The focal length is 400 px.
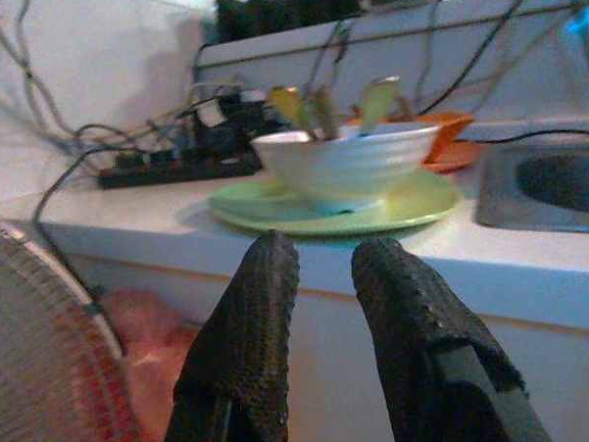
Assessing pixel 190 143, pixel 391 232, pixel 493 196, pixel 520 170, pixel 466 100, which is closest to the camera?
pixel 391 232

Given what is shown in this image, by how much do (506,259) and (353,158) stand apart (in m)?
0.119

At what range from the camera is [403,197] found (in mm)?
349

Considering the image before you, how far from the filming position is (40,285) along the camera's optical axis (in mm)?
327

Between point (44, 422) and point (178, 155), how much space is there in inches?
16.65

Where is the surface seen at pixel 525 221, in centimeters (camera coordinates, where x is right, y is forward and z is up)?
(16.9, 28.6, 0.0)

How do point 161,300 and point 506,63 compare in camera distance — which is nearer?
point 161,300

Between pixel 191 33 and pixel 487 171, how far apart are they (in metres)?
0.755

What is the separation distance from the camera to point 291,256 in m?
0.094

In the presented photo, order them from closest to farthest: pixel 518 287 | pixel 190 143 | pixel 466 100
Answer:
1. pixel 518 287
2. pixel 466 100
3. pixel 190 143

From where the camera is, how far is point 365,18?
693mm

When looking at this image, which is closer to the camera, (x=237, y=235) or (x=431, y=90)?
(x=237, y=235)

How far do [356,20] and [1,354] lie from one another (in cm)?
69.8

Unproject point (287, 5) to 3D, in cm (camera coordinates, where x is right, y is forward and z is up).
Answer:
(-1.5, 84.8, 46.6)

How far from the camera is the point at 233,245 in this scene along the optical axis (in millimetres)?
316

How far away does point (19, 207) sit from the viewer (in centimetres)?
54.2

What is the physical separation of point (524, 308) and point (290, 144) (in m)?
0.183

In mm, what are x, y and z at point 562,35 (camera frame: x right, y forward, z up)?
(396, 581, 275)

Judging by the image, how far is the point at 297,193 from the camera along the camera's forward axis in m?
0.331

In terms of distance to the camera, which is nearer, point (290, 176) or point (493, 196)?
point (290, 176)

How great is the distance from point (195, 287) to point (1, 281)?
15.2cm

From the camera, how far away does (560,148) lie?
1.875ft

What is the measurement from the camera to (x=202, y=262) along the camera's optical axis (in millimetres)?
342
